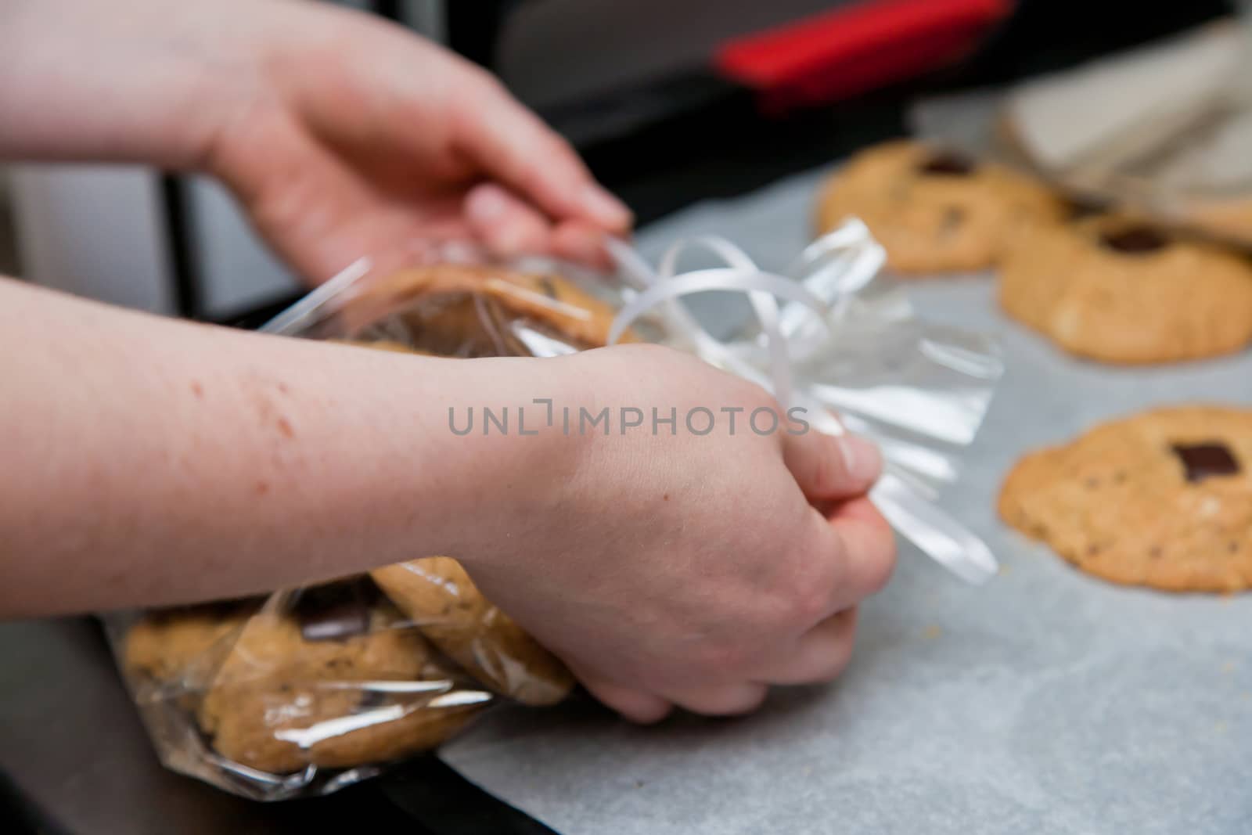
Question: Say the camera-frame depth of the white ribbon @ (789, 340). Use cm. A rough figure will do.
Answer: 45 cm

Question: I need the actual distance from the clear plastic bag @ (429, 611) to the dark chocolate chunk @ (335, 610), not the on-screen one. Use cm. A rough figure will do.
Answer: 2 cm

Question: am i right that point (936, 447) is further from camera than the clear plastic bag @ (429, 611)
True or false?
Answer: true

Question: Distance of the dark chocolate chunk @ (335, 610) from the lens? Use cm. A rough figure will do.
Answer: 40 cm

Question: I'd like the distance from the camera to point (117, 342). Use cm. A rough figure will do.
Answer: 30 cm

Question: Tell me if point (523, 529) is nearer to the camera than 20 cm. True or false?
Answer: false

